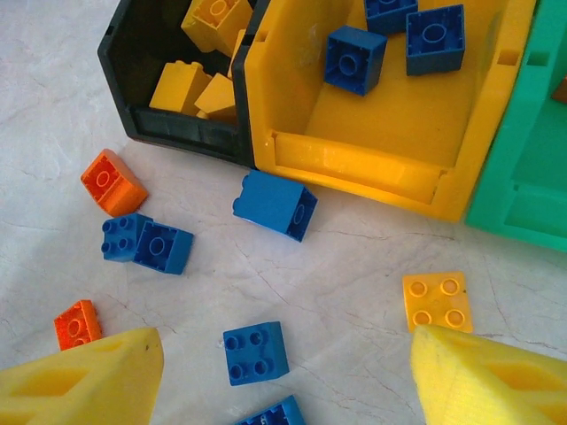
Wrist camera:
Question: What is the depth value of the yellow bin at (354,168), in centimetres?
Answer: 18.7

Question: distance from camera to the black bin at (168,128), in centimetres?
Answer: 24.9

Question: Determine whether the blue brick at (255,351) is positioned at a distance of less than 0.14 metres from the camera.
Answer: no

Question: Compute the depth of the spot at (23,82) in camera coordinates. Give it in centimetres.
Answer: 39.7

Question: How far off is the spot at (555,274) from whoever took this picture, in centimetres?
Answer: 17.8

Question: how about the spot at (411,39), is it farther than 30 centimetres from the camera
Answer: no

